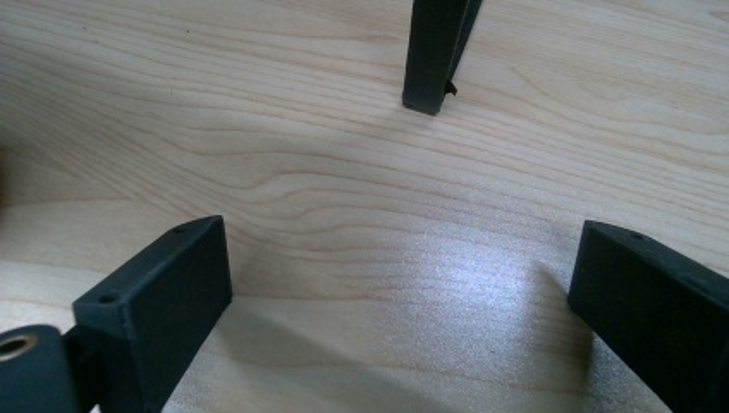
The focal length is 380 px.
The distance between the lens and pixel (497,183) is 7.6 centimeters.
The camera depth at pixel (104,209) is 7.2 centimeters.
Pixel (685,147) has a depth from the camera of 8.0 centimeters.
